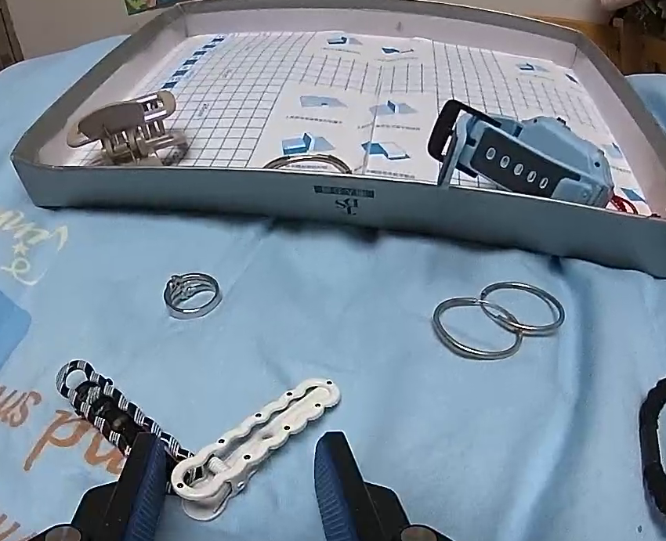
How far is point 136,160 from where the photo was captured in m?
0.23

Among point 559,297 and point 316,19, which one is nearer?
point 559,297

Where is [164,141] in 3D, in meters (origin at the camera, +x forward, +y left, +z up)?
(0.234, 0.084, 0.069)

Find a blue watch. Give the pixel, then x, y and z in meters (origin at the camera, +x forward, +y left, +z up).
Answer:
(520, 160), at (0.167, -0.071, 0.041)

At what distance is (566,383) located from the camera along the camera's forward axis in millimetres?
122

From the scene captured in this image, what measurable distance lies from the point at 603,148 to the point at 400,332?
0.21 m

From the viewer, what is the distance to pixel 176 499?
0.10 m

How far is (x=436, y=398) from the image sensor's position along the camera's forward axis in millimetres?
120

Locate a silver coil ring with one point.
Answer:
(192, 295)

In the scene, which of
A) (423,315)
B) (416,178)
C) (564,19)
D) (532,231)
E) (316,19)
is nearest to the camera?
(423,315)

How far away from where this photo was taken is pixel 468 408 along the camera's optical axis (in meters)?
0.12

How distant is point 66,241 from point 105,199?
0.093ft

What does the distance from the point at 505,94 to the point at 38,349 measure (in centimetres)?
30.0

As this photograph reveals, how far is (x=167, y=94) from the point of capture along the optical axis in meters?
0.24

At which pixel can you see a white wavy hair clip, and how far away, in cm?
[258, 441], 11.0 cm

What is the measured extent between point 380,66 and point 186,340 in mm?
249

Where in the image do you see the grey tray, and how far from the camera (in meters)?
(355, 208), 0.192 meters

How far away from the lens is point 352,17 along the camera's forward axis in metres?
0.36

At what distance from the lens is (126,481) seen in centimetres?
8.6

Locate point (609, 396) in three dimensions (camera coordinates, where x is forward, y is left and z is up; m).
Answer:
(0.115, -0.079, -0.031)

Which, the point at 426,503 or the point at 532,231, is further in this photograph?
the point at 532,231

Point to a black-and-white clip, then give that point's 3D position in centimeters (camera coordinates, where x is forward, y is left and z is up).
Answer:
[114,412], at (11.5, 5.8, -3.8)
